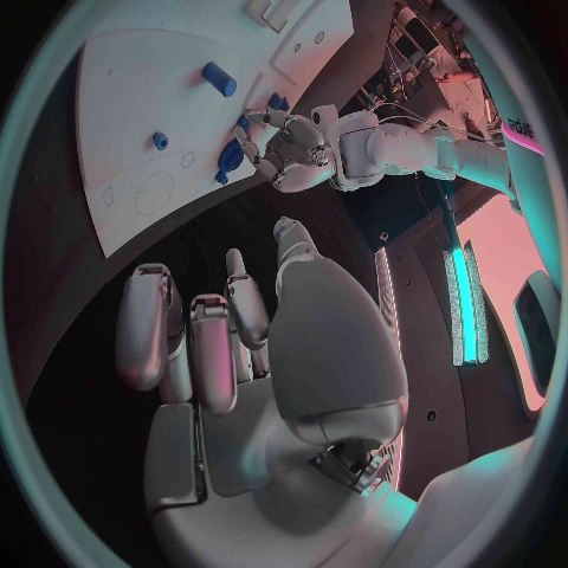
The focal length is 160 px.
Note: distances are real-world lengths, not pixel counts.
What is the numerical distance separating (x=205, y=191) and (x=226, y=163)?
0.067 m

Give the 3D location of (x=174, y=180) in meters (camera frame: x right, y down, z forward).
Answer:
(-0.158, -0.125, 0.190)

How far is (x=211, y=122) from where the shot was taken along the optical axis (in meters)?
0.164

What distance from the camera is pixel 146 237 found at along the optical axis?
218mm

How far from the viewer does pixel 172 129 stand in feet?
0.408

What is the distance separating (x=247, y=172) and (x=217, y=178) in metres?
0.144

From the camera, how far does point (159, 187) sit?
0.563ft

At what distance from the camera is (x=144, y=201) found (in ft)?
0.537

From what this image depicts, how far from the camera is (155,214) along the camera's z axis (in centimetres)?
20.2

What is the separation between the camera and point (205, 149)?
19.7cm

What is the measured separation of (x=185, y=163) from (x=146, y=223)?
97mm

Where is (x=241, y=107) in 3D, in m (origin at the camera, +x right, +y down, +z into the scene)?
(-0.057, -0.216, 0.182)

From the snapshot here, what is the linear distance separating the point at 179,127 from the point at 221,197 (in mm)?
266

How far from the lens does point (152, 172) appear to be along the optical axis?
0.143 meters

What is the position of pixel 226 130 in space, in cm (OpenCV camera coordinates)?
(-8.4, -19.5, 20.1)

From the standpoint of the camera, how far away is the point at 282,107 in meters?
0.230
